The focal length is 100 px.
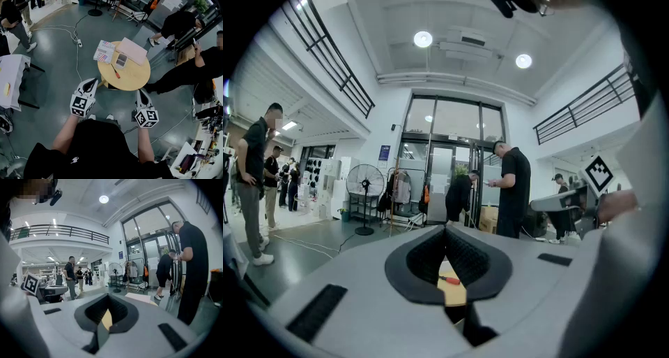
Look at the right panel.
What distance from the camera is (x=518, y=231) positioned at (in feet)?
2.959

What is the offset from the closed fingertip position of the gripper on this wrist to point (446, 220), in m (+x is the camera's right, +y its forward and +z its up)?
(0.047, 2.852, -1.285)

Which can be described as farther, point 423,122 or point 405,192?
point 423,122

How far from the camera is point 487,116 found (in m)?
3.513

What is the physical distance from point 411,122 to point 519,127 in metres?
3.830

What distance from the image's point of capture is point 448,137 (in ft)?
10.406

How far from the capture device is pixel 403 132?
3.099 metres

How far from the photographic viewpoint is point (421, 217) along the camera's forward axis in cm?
263.1

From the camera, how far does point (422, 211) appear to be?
2541 millimetres

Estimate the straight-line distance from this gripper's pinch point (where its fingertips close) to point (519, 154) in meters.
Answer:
1.148

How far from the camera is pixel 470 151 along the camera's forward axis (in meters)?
3.243

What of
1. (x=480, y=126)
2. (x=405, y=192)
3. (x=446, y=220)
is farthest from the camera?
(x=480, y=126)

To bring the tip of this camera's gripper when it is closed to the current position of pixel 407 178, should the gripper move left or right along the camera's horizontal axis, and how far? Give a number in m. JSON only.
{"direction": "left", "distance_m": 0.972}

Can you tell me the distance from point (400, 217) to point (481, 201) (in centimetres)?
237.1

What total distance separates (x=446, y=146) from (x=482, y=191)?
1.785 m

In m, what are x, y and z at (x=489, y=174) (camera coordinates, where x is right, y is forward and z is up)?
(1.488, 3.244, 0.032)

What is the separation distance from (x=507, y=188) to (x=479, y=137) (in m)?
2.865

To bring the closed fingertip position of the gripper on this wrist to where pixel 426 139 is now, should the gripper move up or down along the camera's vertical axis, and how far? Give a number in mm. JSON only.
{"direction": "up", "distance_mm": 1156}

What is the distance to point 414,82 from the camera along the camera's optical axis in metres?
2.792

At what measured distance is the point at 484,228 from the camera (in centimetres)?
237.2

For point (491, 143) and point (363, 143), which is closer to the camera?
point (363, 143)

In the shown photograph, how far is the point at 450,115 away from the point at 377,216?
154.64 inches

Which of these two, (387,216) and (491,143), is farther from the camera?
(491,143)

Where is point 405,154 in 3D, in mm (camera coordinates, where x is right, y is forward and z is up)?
(-1201, 3127, 640)

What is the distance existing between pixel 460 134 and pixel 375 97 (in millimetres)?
3347

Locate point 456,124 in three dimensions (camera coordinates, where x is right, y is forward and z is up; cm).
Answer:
(42.1, 336.6, 172.8)

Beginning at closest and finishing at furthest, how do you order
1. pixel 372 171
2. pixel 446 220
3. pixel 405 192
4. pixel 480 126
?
pixel 372 171 < pixel 405 192 < pixel 446 220 < pixel 480 126
